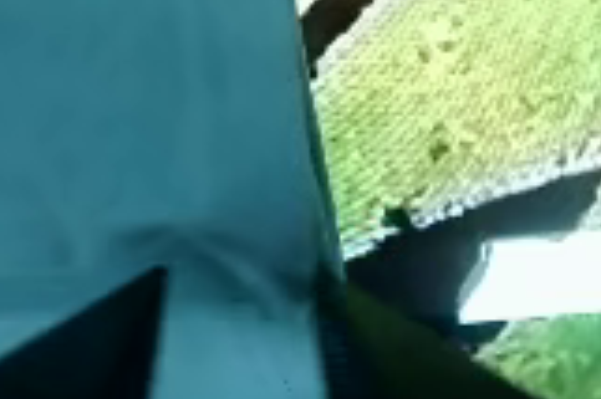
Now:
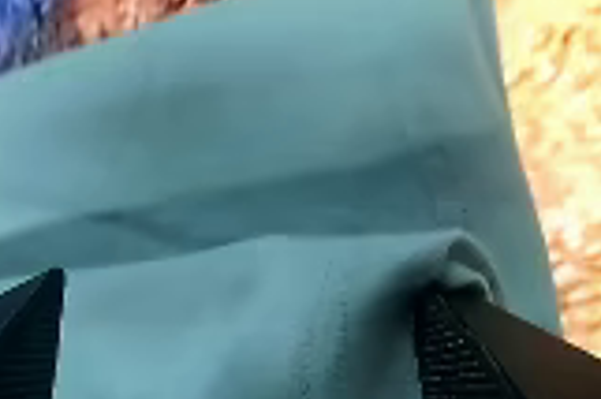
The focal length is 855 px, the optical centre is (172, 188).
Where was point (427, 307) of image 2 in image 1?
on the gripper
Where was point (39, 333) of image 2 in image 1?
on the gripper
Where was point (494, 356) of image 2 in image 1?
on the gripper
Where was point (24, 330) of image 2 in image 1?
on the gripper
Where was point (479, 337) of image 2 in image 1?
on the gripper
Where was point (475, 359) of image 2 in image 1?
on the gripper
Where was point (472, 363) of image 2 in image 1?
on the gripper
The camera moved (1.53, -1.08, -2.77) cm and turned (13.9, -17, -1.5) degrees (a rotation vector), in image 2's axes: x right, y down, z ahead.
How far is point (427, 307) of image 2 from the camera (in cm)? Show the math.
In image 1: it moves with the camera, so can't triangulate
Estimated depth ~ 15.6 cm
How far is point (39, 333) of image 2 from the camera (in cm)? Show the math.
In image 1: it moves with the camera, so can't triangulate
Estimated depth ~ 15.2 cm
